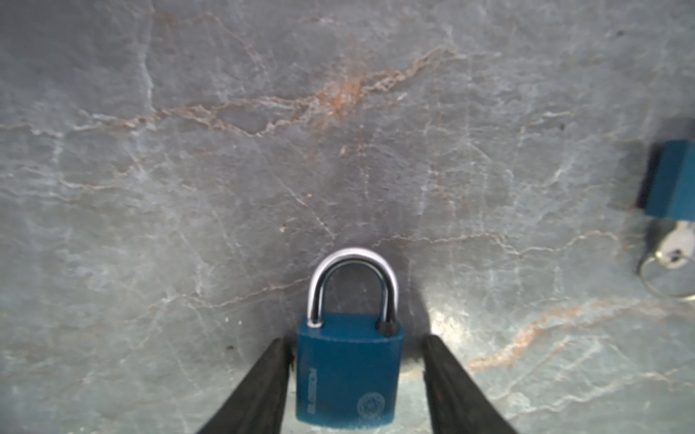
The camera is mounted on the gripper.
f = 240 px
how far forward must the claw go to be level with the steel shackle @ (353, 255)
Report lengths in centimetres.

1.2 centimetres

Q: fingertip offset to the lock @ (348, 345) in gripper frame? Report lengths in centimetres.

left: 0.0 centimetres, up: 1.4 centimetres, back: 0.6 centimetres

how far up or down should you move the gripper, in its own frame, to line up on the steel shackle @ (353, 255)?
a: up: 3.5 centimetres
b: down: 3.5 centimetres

a: up: 3.5 centimetres

